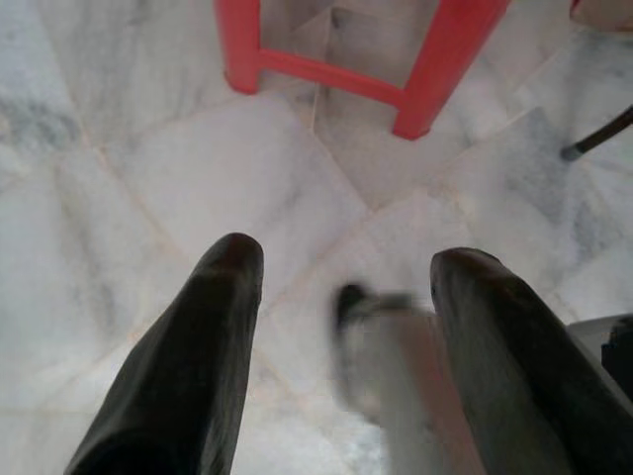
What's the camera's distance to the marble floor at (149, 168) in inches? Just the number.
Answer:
25.7
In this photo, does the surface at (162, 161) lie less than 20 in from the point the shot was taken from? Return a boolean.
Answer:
False
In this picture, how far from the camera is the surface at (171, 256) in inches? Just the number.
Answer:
25.5
